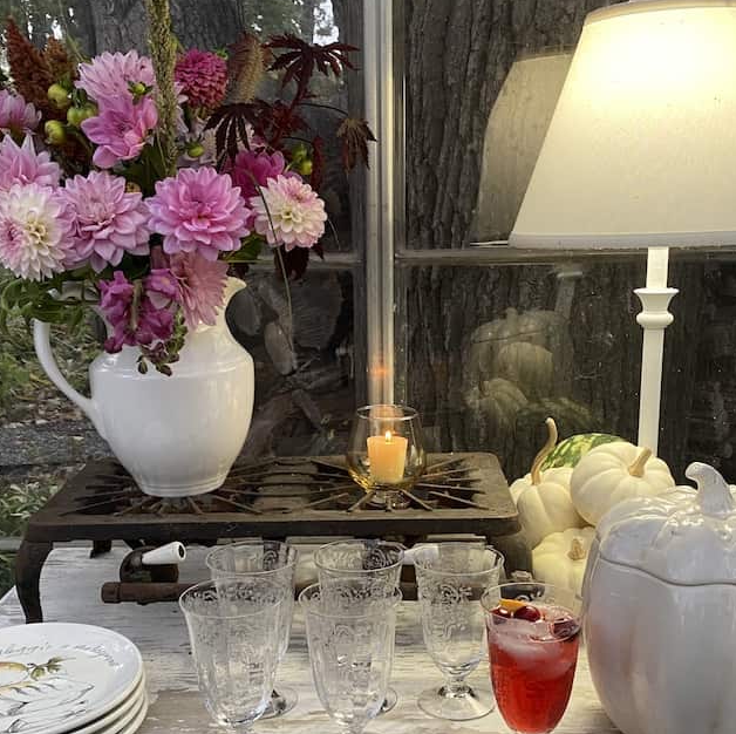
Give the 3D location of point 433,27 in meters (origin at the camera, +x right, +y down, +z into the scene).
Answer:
(0.11, -0.55, 1.41)

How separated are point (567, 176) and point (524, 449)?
0.61m

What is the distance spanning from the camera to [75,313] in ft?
3.55

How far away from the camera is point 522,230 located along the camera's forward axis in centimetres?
116

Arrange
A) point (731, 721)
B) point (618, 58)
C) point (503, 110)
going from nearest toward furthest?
point (731, 721) < point (618, 58) < point (503, 110)

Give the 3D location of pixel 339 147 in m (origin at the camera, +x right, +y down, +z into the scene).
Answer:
(-0.05, -0.37, 1.46)

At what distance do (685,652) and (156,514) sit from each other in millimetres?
652

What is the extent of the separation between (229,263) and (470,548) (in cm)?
46

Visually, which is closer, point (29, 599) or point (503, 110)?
point (29, 599)

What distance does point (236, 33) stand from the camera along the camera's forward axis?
56.9 inches

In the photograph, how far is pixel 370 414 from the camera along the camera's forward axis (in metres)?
1.21

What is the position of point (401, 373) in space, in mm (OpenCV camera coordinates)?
(60, 12, 1539)

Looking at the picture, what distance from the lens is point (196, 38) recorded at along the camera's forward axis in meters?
1.44

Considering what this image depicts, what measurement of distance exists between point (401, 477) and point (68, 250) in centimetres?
52

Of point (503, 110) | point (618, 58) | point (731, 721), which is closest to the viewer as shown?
point (731, 721)

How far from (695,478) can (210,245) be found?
572 millimetres

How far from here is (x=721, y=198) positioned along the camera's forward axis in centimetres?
101

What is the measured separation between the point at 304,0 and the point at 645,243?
0.74m

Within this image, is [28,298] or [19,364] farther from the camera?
[19,364]

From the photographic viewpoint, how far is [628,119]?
1039 millimetres

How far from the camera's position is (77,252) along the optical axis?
0.97m

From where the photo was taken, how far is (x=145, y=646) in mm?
1095
